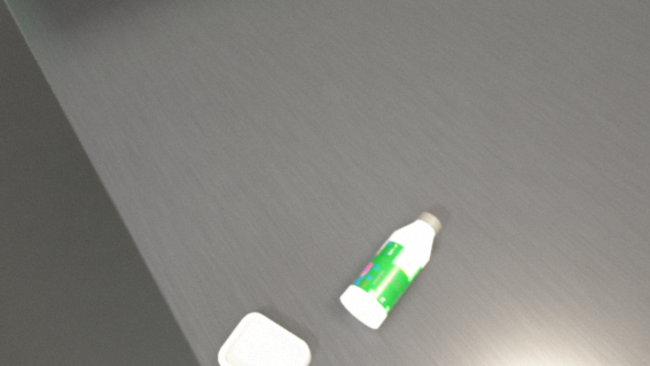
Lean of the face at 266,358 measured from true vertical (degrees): 90
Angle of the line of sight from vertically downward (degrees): 35
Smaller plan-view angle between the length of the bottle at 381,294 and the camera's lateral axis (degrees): 49
